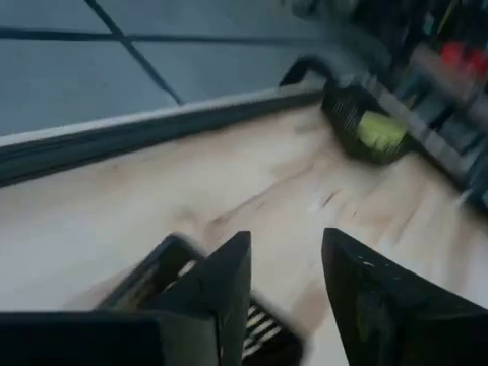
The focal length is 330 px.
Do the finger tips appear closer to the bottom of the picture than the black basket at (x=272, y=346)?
no

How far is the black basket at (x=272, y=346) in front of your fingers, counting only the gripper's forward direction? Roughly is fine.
7 centimetres

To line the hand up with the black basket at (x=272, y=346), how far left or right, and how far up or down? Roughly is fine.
left by 0 centimetres, down by 12 centimetres

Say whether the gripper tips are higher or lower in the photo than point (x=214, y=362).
higher

